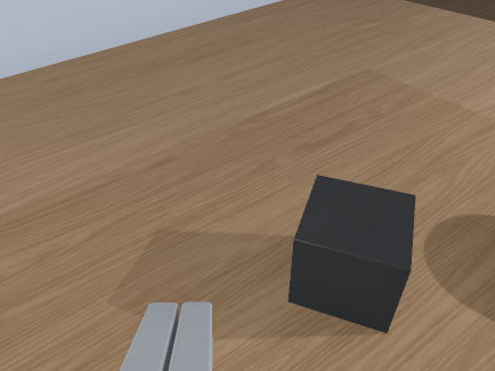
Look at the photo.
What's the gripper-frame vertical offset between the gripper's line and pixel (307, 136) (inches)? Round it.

A correction of 3 inches up.

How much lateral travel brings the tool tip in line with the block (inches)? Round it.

Should be 3 inches right.

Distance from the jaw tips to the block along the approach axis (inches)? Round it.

Still 3 inches.

